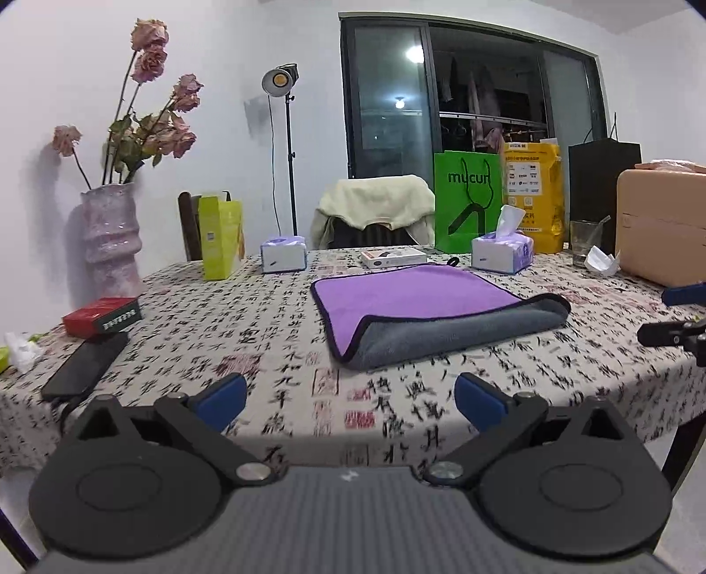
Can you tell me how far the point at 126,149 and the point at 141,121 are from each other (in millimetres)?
99

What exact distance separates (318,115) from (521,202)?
1.709 m

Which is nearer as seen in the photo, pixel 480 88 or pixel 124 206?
pixel 124 206

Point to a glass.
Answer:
[584, 240]

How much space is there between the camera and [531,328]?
1.128 feet

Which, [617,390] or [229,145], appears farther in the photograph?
[229,145]

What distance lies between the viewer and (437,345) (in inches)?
12.67

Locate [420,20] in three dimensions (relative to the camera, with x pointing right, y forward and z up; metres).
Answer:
(0.540, 1.849, 2.120)

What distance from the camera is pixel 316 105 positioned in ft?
6.591

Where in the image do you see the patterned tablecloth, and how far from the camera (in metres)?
[264,335], 0.392 metres

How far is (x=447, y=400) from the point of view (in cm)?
24.7

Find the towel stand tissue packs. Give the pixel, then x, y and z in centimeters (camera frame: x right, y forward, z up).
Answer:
(503, 256), at (30.5, 60.5, 7.5)

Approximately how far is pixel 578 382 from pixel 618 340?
0.436 ft

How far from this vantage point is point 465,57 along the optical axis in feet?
9.389

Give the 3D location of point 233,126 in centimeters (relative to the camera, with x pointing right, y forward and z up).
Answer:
(-62.4, 150.6, 88.4)

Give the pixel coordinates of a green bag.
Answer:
[467,198]

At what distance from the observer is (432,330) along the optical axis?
12.93 inches

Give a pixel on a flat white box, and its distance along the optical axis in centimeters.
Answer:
(392, 257), 71.8 centimeters

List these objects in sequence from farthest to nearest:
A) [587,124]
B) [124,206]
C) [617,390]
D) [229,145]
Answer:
[587,124], [229,145], [124,206], [617,390]

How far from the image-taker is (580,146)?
720 millimetres

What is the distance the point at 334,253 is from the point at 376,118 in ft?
5.694

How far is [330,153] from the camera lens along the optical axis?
6.918 ft

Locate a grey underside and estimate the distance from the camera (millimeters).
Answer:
(434, 336), 324 millimeters
